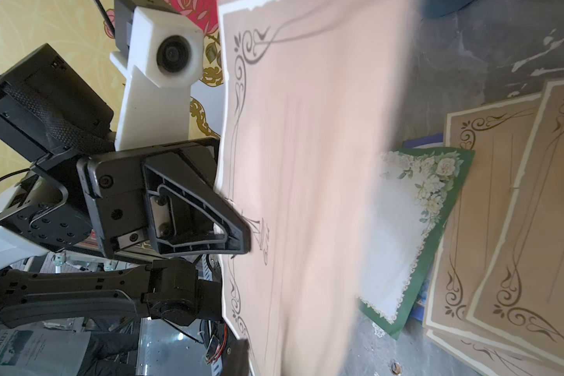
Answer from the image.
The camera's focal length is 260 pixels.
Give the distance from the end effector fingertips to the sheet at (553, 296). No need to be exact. 190 mm
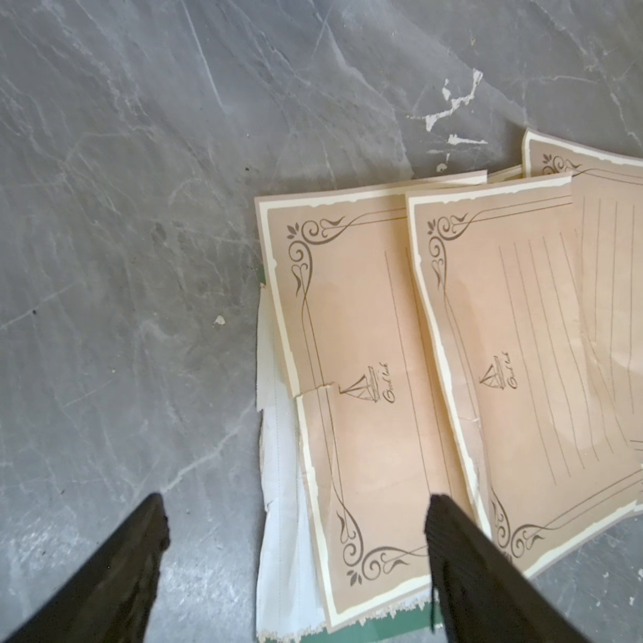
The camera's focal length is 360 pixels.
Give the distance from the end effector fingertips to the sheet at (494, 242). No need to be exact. 169 mm
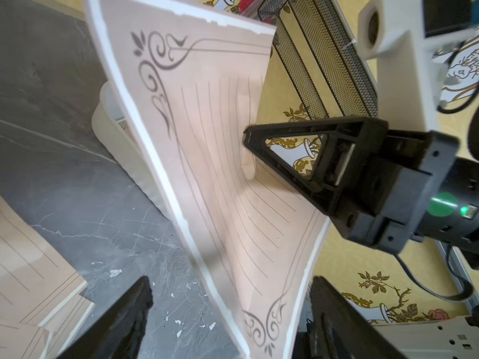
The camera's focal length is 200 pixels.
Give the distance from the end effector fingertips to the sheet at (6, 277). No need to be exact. 209 mm
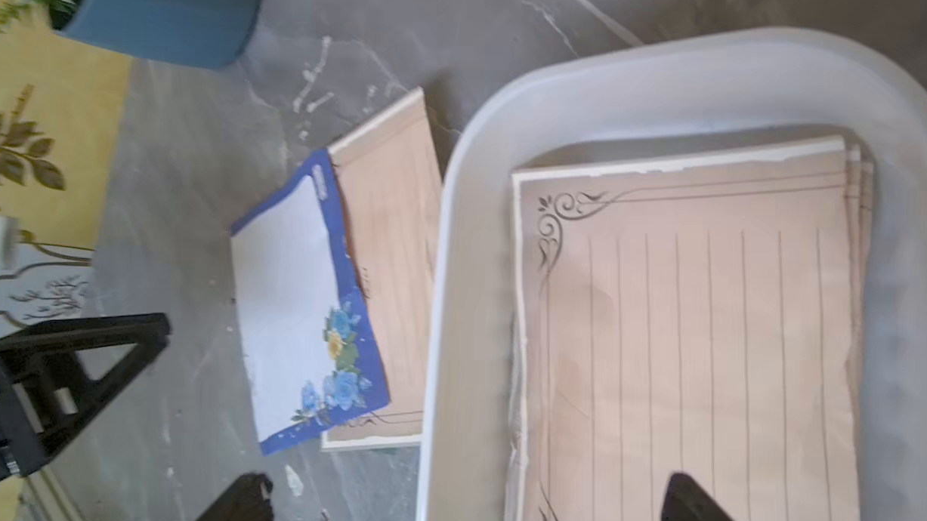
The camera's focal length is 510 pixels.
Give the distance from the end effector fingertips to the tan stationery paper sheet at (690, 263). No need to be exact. 153 mm
